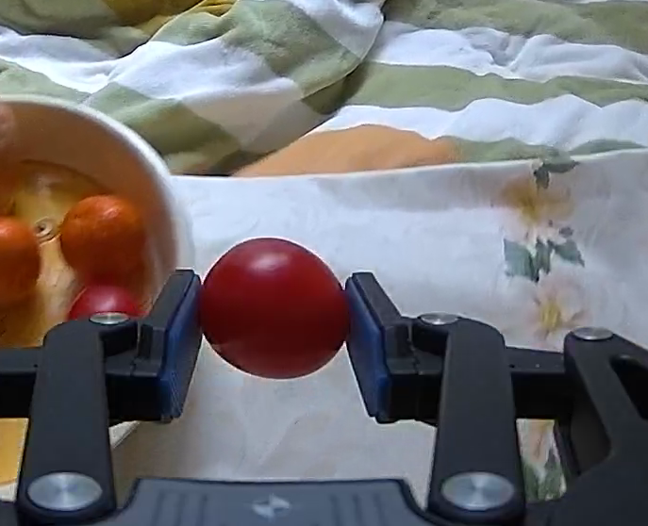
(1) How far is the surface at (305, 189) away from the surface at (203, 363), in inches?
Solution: roughly 4.1in
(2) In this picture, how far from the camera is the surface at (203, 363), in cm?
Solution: roughly 26.8cm
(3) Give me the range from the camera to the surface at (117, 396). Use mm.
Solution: roughly 98mm
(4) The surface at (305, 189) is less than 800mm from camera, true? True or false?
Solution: true
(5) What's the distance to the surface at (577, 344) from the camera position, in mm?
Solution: roughly 96mm
